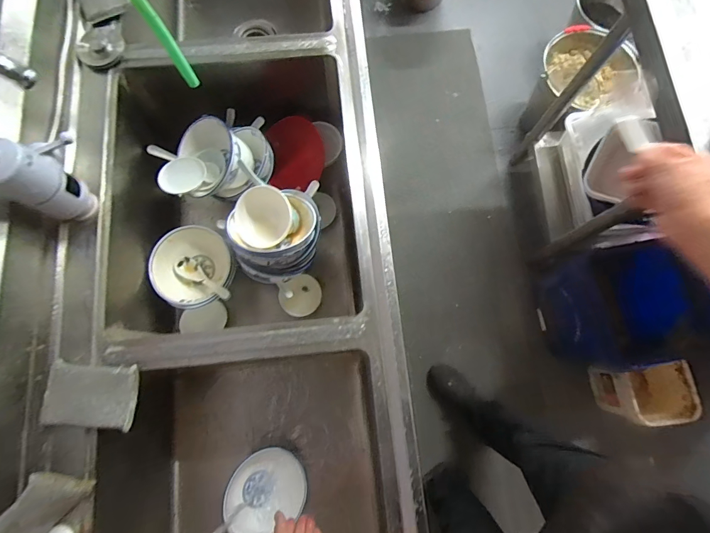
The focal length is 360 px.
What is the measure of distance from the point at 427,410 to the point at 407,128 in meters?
1.076

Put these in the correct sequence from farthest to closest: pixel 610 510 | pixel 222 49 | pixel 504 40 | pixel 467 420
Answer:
pixel 504 40
pixel 467 420
pixel 222 49
pixel 610 510

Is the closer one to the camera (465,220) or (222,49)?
(222,49)

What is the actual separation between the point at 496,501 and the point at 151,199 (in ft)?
4.251

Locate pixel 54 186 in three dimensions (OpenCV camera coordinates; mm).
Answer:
(-412, -110, 495)

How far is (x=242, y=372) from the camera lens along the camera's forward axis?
0.742 m

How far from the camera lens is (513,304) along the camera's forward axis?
1314 mm

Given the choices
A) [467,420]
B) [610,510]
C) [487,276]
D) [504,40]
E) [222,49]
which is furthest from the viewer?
[504,40]

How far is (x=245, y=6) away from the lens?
3.380 ft

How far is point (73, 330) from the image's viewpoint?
1.768 ft

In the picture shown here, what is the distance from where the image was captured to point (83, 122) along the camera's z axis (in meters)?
0.632

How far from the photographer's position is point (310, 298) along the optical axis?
773mm

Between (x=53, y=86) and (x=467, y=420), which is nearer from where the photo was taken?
(x=53, y=86)

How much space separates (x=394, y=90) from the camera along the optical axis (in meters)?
1.462

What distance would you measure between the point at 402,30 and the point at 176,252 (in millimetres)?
1486

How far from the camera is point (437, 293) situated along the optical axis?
1.340 meters

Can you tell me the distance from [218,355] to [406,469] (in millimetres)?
321

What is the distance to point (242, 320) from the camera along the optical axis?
846mm

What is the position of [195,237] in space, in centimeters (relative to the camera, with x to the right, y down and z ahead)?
(-32.5, -5.9, 73.5)

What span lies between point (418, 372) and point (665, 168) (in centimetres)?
98.2

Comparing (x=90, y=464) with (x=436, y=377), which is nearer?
(x=90, y=464)

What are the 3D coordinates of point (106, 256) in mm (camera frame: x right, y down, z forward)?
(-391, -15, 568)

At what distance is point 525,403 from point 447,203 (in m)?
0.758
